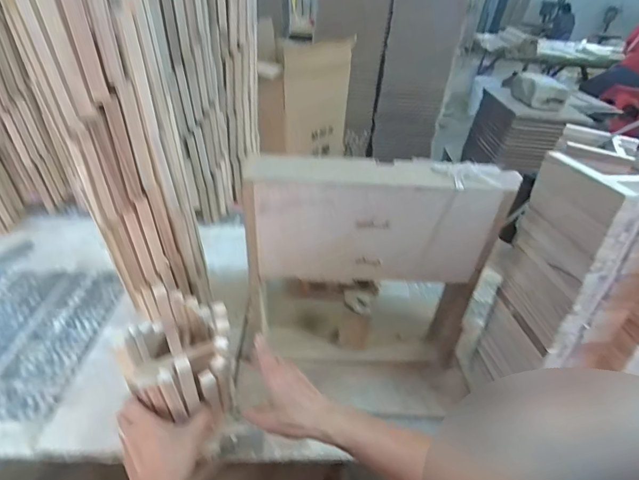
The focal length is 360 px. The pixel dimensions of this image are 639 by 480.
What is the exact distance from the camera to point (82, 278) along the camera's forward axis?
2.937ft

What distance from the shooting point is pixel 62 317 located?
80.4 centimetres

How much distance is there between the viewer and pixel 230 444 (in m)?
0.622

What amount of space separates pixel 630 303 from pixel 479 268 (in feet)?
0.669

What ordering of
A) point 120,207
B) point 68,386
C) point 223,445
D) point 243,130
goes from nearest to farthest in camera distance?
point 120,207 → point 223,445 → point 68,386 → point 243,130

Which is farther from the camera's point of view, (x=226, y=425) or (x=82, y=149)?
(x=226, y=425)

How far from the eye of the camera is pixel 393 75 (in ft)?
6.894

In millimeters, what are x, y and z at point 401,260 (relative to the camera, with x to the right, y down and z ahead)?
(130, 33, 581)

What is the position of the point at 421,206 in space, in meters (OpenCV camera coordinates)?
(0.147, -0.048, 0.523)

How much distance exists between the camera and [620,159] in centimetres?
71.7

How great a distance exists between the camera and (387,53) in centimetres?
201.9

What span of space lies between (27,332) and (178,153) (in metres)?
0.510

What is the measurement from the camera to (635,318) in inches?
20.63

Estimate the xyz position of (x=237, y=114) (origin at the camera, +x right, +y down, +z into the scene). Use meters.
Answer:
(-0.230, -0.354, 1.024)

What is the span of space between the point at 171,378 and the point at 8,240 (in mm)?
823

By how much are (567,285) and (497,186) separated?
162 millimetres

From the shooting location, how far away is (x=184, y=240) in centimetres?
65.3

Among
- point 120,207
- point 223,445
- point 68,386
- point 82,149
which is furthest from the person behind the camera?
point 68,386

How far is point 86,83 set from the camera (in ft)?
1.423

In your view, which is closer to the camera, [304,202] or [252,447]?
[304,202]

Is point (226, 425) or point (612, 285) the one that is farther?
point (226, 425)

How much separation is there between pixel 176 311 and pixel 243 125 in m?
0.633

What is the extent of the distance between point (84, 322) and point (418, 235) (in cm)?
73.3
